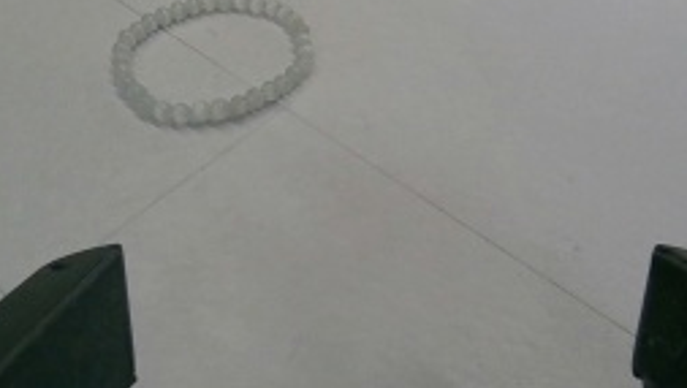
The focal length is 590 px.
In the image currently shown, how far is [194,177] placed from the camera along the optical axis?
0.533ft

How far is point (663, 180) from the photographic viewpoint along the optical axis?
6.95 inches

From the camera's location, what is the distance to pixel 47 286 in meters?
0.07

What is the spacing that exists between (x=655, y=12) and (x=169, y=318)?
21.1cm

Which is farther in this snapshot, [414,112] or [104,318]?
[414,112]

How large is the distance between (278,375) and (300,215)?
45 mm

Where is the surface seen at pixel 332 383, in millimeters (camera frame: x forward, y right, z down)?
(128, -2, 42)

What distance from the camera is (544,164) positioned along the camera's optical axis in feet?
0.58

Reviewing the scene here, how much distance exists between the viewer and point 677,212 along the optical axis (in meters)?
0.17

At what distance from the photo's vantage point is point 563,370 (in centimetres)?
13.5

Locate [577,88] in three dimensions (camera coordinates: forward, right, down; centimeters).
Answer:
(20.0, 7.7, -3.5)

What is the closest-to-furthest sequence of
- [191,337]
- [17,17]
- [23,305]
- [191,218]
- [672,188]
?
[23,305] < [191,337] < [191,218] < [672,188] < [17,17]

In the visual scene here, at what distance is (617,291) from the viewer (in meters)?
0.15

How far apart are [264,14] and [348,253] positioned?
0.10m

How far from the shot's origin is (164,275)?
14.2 centimetres

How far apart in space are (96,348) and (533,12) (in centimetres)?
20.1

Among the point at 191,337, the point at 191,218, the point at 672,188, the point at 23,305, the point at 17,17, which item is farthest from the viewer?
the point at 17,17

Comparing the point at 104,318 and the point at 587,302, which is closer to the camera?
the point at 104,318

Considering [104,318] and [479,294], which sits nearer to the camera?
[104,318]

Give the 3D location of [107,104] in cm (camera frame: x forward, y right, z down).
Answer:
(17.7, -7.1, -2.7)

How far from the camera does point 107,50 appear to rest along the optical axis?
7.61 inches

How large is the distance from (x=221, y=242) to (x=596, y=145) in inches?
4.61

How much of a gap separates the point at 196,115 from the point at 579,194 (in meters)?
0.11
